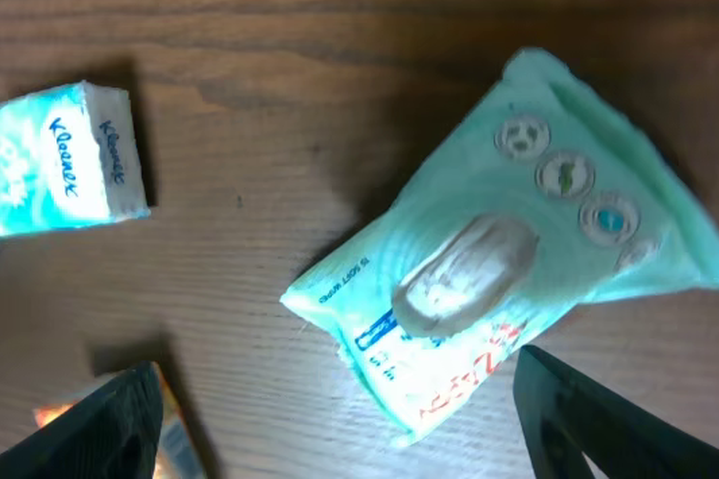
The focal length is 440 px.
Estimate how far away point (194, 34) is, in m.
0.172
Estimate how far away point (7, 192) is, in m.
0.173
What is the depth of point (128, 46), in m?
0.182
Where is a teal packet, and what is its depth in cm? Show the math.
Pixel: (542, 220)
Edges: (374, 397), (655, 152)
Size in the image = sqrt((655 - 374)^2 + (397 - 152)^2) = 373 px
True size ≈ 10.8 cm
Distance from the camera = focal length * true size / size in the image = 440 * 10.8 / 373 = 12.7 cm
